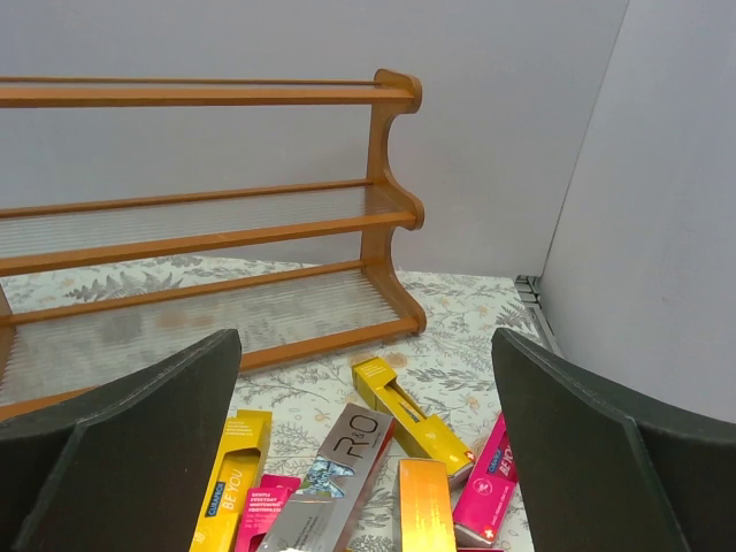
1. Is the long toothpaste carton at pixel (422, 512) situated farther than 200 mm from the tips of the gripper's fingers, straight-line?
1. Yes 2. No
1. Yes
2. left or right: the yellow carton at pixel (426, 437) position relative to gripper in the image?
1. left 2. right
2. right
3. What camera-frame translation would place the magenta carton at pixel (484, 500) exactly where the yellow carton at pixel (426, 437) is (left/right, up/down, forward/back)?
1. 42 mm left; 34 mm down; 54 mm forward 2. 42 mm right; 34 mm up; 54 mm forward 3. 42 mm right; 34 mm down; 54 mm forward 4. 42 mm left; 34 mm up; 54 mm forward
4. 42 mm left; 34 mm up; 54 mm forward
